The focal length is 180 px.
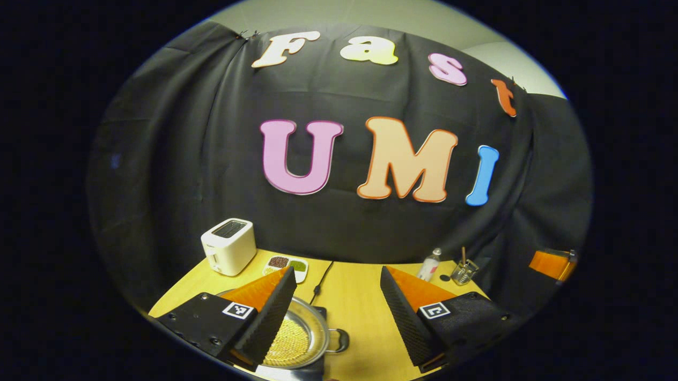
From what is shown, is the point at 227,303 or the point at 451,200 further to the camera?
the point at 451,200

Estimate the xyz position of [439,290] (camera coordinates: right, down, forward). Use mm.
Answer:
(68, 76, 83)

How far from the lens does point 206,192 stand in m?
0.621

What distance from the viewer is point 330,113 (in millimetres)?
543

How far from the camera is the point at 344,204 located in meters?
0.601

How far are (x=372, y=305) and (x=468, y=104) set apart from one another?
3.069 ft

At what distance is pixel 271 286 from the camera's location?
9.8cm

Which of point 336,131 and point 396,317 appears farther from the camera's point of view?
point 336,131

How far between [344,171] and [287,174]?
20.7 cm

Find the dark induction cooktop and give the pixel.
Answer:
[311, 372]

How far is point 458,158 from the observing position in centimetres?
53.1

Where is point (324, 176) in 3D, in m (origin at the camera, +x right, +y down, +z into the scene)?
(-0.051, -0.055, 0.590)

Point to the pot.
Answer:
[301, 332]

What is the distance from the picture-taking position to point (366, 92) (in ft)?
1.686

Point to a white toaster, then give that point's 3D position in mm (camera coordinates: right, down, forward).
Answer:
(228, 246), at (-342, 197, 426)

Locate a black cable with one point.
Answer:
(322,278)

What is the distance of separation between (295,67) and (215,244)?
79.7 cm

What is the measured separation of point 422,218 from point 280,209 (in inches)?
21.59

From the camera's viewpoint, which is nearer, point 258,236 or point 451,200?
point 451,200

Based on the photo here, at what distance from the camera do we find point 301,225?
0.635 m

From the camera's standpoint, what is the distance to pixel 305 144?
57.6cm
